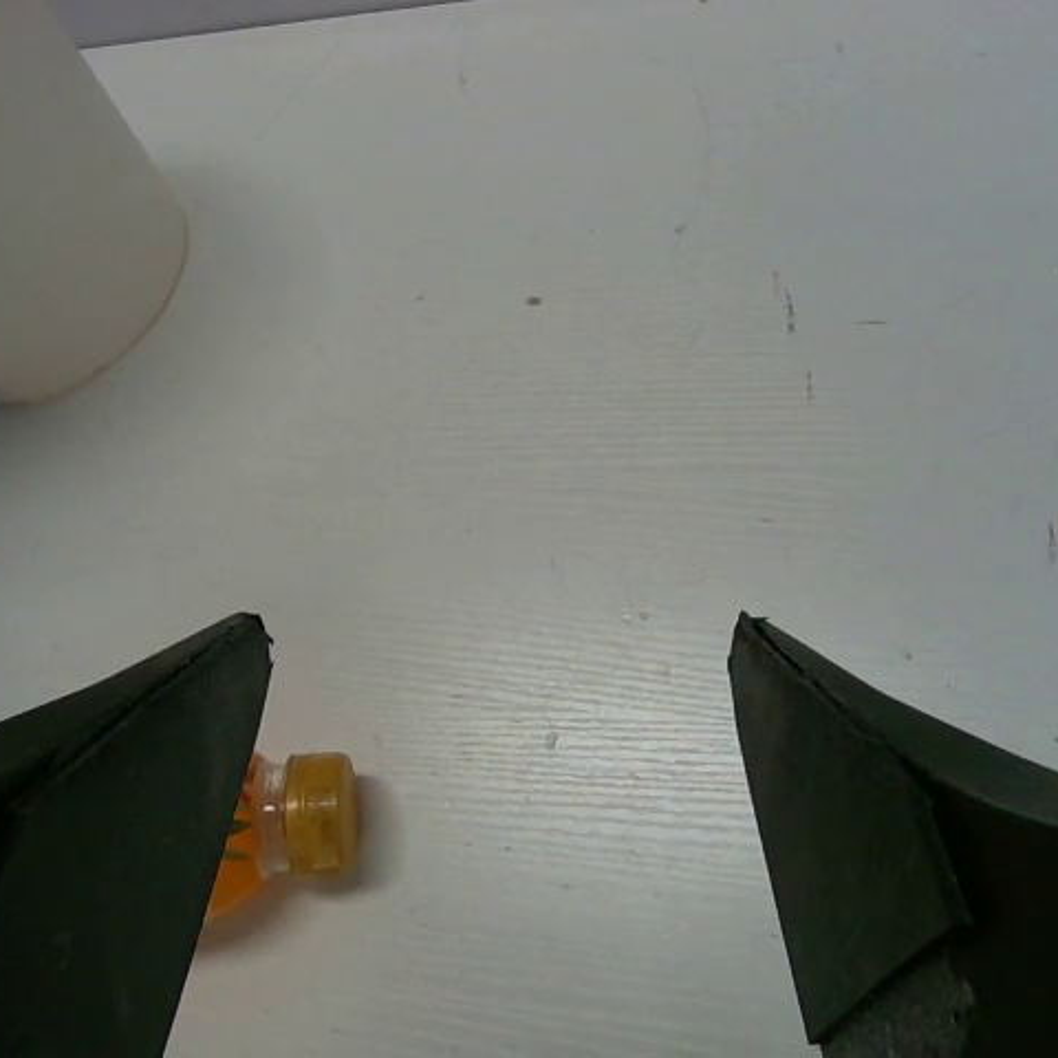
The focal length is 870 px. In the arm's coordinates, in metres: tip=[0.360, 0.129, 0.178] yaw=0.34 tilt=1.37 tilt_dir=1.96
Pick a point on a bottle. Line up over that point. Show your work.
Bottle: pixel (296, 814)
Where the gripper would land: (622, 810)
Error right in the image ≈ -0.098 m
Error up in the image ≈ -0.006 m
Image right, in the arm's axes = (cos(yaw), sin(yaw)) = (cos(0.34), sin(0.34)) = (0.943, 0.333)
Image up, in the arm's axes = (-sin(yaw), cos(yaw)) = (-0.333, 0.943)
Move = error right × image right + error up × image up = -0.098 × (0.943, 0.333) + (-0.006) × (-0.333, 0.943) = (-0.090, -0.038) m
New position = tip + move = (0.360, 0.129) + (-0.090, -0.038) = (0.270, 0.091) m
Length of the move = √((-0.090)² + (-0.038)²) = 0.098 m
Lined up before the move (within 0.02 m)? 0.098 ≥ 0.02, so no
